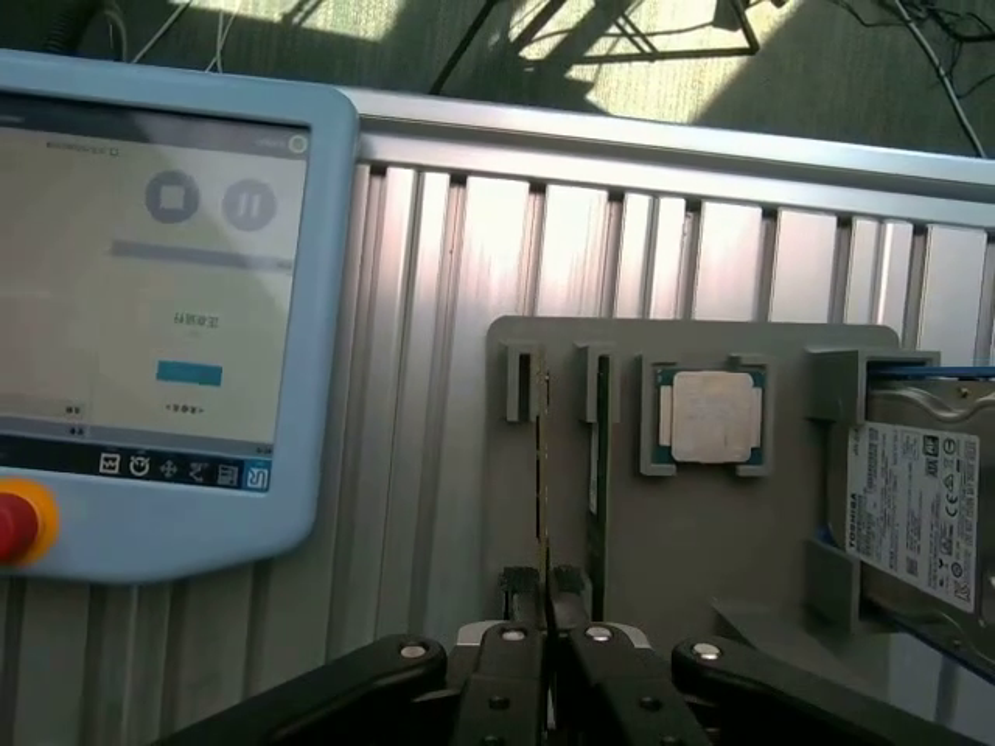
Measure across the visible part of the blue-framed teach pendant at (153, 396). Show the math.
Real size ≈ 22.6 cm
Opposite edges: (138, 584), (181, 70)
Apparent size = √((181 - 138)² + (584 - 70)²) = 516 px
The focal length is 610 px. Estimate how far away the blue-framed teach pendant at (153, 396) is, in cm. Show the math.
Depth = focal length × real size / apparent size = 610 × 22.6 / 516 = 26.7 cm
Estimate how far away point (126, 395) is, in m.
0.265
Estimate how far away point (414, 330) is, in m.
0.302
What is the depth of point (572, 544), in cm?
30.0
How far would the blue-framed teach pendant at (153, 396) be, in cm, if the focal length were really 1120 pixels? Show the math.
Depth = focal length × real size / apparent size = 1120 × 22.6 / 516 = 49.1 cm
